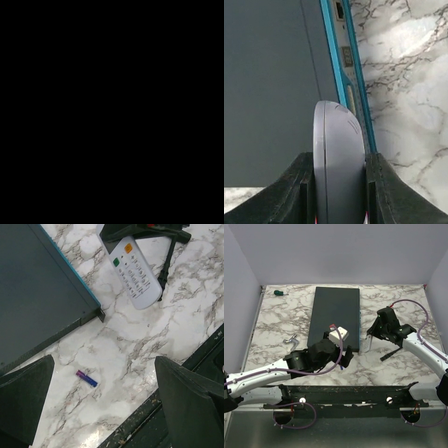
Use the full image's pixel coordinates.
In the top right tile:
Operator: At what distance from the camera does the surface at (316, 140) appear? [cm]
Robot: 12.9
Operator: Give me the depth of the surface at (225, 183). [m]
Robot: 0.326
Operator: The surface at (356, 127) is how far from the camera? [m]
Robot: 0.138
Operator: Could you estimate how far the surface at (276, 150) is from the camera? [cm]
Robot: 28.7
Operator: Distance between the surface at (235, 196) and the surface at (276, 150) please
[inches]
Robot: 5.3
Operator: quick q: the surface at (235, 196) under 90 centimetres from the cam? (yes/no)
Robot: Yes
